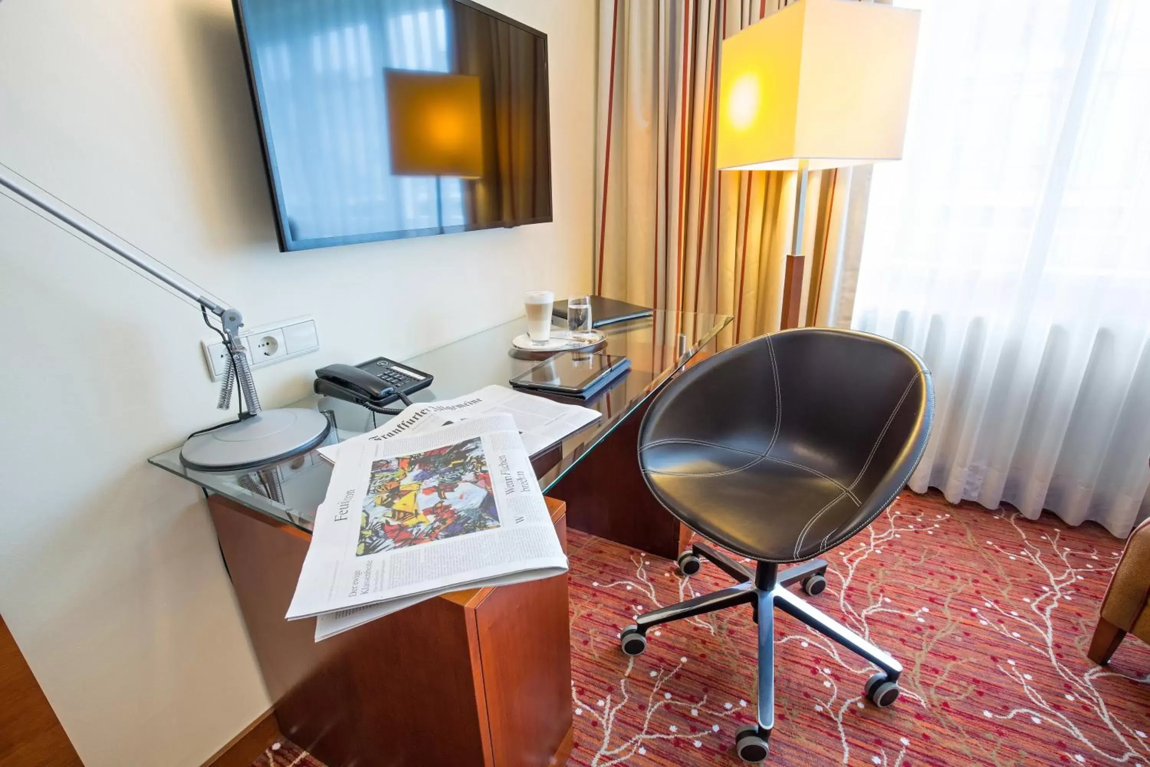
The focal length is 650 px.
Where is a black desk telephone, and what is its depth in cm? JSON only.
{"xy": [372, 383], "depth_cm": 125.9}
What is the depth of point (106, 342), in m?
1.042
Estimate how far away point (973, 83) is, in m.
1.762
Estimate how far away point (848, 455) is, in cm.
148.6
